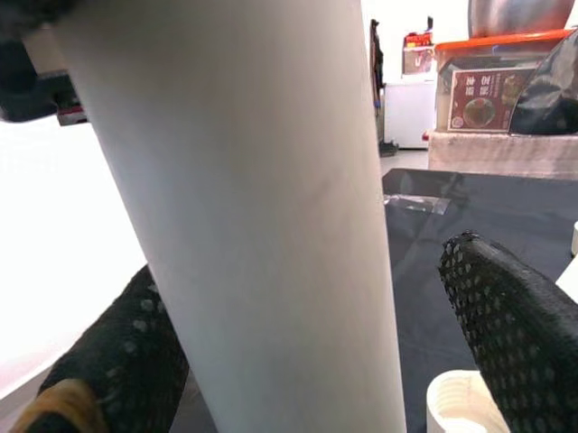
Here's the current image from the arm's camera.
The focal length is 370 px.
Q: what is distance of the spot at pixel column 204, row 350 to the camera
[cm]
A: 6.1cm
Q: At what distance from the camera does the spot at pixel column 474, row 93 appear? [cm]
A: 102.0cm
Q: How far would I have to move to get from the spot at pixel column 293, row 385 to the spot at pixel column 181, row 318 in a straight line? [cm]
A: 2.2cm
